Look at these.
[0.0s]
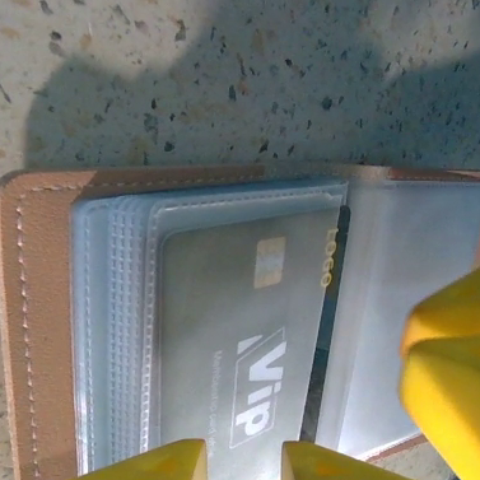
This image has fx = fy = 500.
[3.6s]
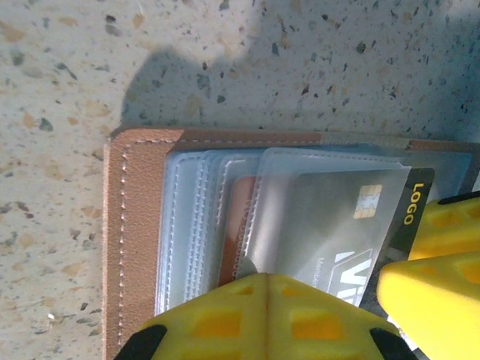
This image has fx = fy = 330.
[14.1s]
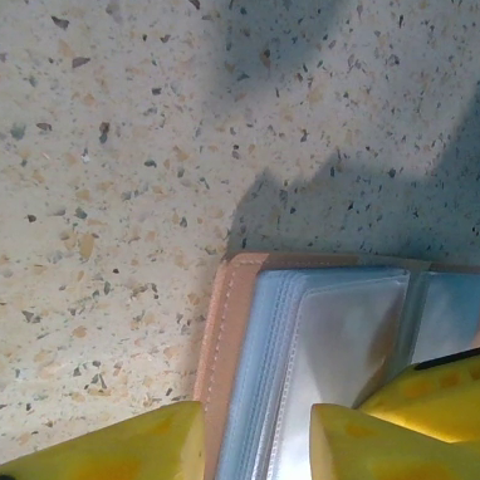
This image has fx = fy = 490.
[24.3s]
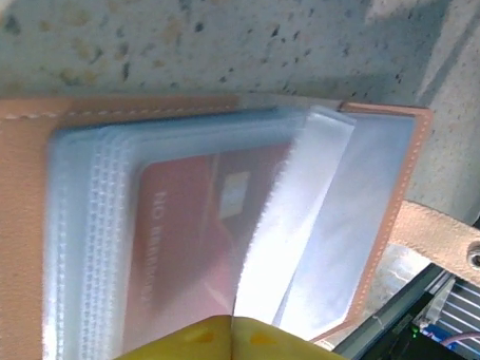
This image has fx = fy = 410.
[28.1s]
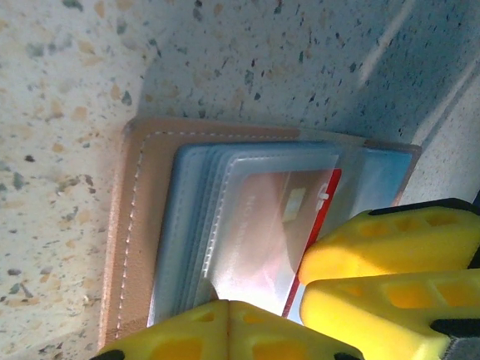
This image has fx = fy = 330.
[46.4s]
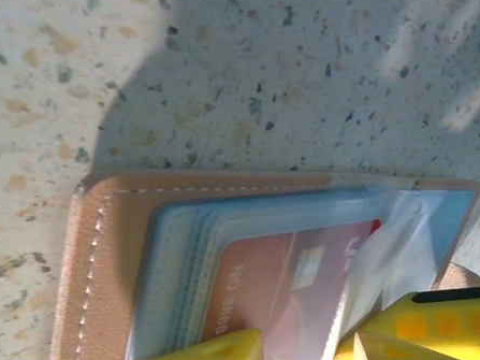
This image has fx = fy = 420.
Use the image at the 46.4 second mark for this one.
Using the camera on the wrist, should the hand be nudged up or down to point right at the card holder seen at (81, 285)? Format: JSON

{"estimate": "up"}

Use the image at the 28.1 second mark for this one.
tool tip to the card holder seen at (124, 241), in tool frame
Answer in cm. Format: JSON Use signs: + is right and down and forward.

{"right_cm": -2.4, "down_cm": -3.1, "forward_cm": -0.7}

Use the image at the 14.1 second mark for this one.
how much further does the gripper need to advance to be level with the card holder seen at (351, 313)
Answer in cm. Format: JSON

{"estimate_cm": 6.0}

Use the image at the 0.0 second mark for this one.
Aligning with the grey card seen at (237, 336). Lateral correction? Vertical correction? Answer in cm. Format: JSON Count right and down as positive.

{"right_cm": -0.2, "down_cm": -1.3}

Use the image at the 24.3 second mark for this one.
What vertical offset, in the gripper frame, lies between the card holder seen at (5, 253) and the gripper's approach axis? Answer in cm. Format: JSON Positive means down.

{"down_cm": -3.2}

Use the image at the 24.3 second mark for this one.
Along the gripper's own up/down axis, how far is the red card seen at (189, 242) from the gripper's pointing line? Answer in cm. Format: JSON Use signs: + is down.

{"down_cm": -1.9}

